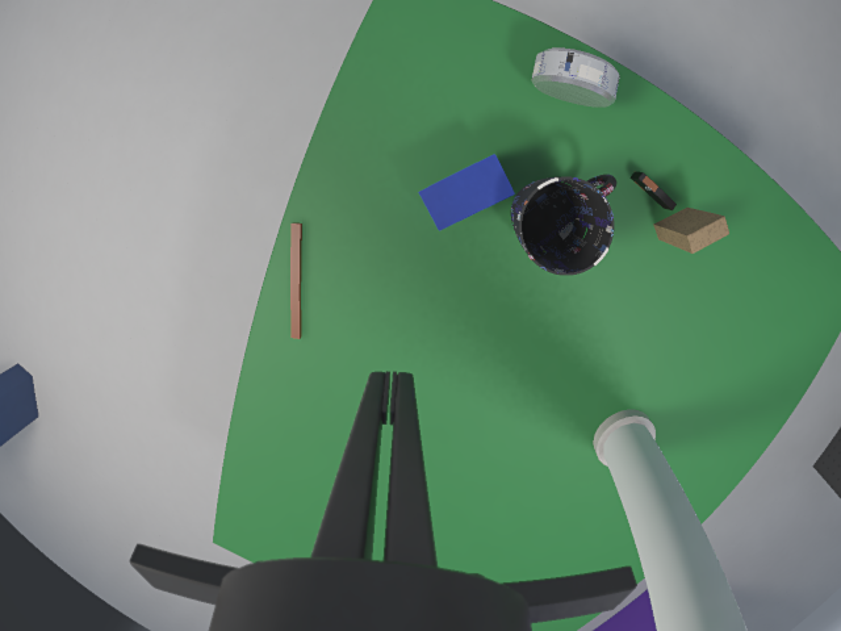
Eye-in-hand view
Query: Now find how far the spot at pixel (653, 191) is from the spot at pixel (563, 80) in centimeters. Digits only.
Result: 16.2
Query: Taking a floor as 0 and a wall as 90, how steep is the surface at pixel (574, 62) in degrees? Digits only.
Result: 17
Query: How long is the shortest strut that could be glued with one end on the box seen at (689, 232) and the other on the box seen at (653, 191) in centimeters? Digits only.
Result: 1.2
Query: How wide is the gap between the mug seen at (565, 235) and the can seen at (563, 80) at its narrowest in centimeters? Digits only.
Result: 7.1
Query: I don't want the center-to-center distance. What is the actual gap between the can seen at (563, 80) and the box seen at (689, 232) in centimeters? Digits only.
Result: 14.5
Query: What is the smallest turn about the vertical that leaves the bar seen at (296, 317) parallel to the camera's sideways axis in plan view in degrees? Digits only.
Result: 85
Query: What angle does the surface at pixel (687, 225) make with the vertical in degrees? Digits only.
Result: 0
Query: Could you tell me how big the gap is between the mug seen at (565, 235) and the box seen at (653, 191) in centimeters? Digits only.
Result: 4.9
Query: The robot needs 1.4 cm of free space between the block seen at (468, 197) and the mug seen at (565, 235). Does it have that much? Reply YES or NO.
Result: NO.
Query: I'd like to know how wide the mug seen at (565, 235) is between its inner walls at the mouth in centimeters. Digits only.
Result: 8.1
